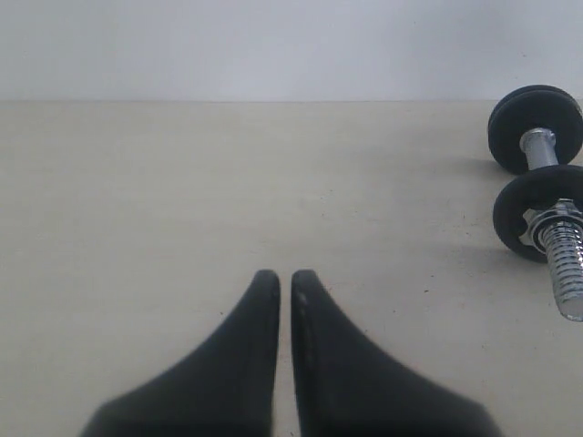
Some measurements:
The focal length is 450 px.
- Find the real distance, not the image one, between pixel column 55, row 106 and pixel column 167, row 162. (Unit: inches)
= 10.1
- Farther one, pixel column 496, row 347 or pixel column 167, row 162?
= pixel column 167, row 162
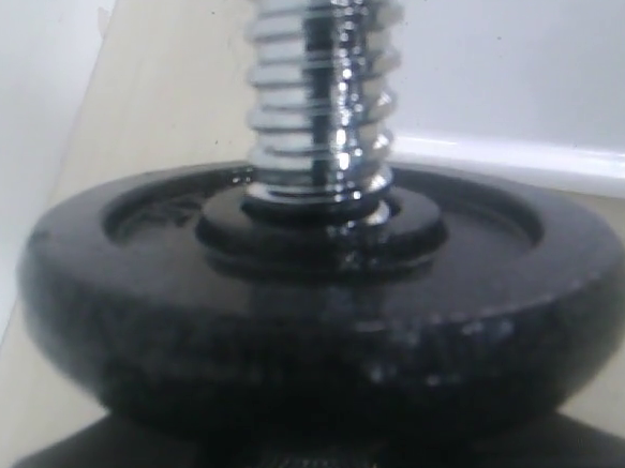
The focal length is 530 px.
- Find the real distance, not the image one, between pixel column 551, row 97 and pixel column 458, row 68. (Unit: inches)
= 1.8
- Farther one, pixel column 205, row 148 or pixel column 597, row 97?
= pixel column 205, row 148
